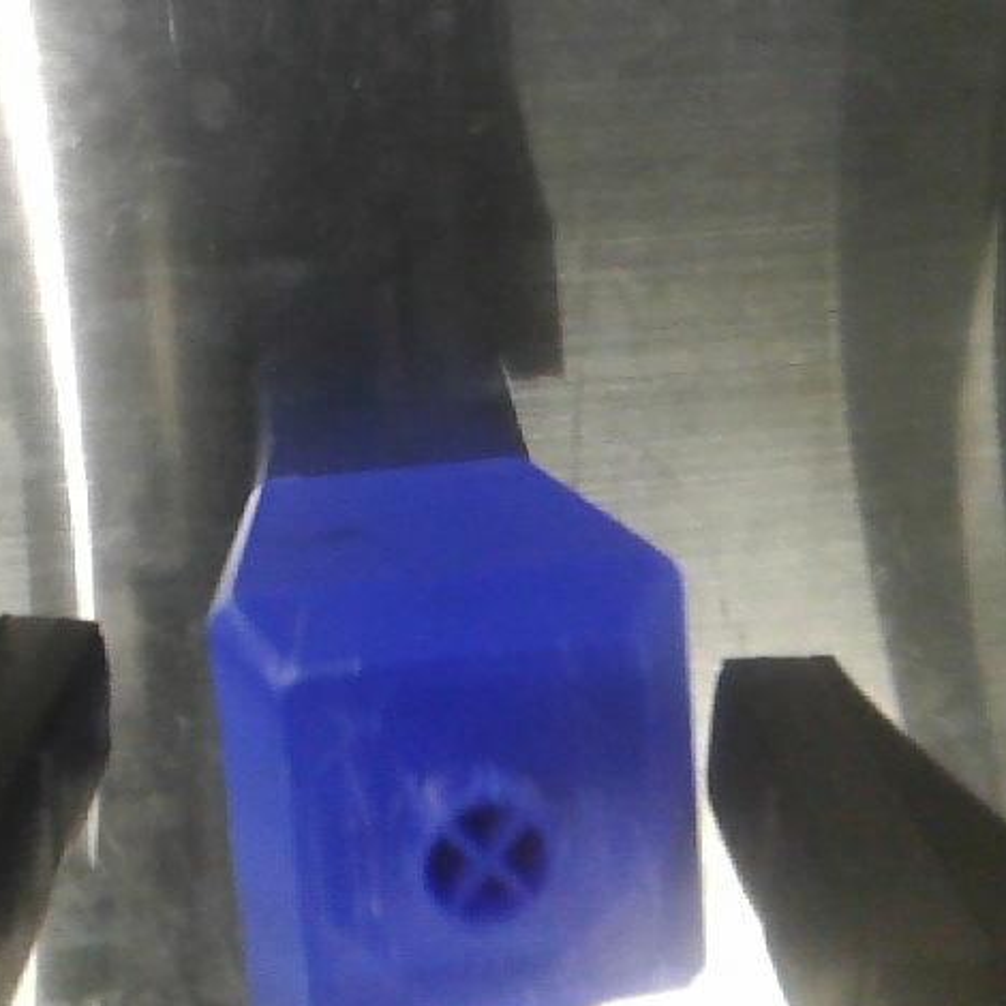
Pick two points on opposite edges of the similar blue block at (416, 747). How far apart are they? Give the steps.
True size ≈ 4.4 cm
Endpoints: (225, 765), (690, 723)
Size in pixels = √((690 − 225)² + (765 − 723)²) = 467 px
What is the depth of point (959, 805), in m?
0.085
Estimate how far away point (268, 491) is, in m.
0.148
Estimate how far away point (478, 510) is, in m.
0.126
